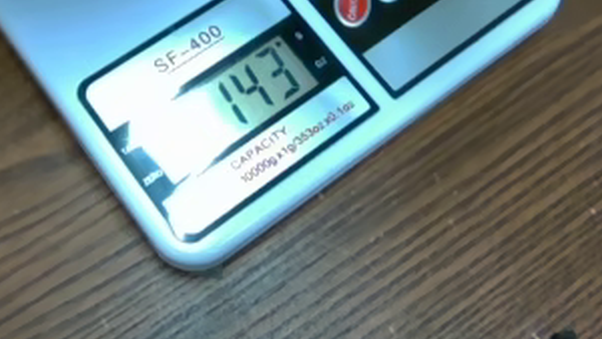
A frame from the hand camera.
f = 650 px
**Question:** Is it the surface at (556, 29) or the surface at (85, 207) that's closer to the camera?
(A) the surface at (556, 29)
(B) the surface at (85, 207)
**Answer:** B

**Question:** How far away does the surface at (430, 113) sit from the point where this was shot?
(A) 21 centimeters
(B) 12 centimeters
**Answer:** A

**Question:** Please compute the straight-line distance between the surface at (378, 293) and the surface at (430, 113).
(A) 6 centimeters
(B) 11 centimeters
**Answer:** A

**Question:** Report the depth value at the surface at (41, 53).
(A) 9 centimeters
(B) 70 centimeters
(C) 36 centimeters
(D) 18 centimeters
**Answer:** D

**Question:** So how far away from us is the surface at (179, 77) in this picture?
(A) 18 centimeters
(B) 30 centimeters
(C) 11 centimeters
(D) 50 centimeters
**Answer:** A

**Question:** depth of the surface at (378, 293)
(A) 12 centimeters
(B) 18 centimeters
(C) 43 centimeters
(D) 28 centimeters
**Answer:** B

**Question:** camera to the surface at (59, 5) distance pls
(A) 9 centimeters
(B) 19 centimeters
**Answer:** B

